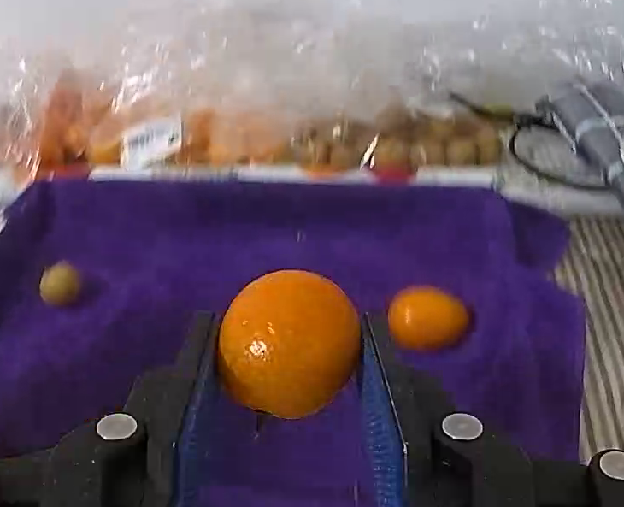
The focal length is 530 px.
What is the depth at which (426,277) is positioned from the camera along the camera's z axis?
301 mm

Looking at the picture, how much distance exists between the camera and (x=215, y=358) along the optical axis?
0.349 ft

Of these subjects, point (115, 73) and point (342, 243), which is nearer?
point (342, 243)

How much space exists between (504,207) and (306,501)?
0.201 metres

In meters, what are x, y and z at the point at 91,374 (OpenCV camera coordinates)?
(-0.123, 0.071, 0.276)

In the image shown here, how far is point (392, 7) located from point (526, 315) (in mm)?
235

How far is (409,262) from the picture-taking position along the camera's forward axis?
1.026 feet

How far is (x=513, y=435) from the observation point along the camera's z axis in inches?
8.01

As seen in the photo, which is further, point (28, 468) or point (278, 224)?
point (278, 224)

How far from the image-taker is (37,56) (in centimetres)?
42.6

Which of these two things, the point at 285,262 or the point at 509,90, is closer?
the point at 285,262

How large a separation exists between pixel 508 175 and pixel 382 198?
0.090 metres

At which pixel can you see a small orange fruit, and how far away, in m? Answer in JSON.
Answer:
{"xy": [429, 317], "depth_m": 0.257}

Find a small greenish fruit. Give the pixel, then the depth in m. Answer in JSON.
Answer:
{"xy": [61, 283], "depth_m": 0.303}

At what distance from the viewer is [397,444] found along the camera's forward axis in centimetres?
8.0

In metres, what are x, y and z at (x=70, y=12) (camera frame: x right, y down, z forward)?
(-0.236, -0.230, 0.436)

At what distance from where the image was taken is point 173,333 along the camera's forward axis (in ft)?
0.970

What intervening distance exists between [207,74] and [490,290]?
27.9 cm

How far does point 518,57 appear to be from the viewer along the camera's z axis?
1.034ft
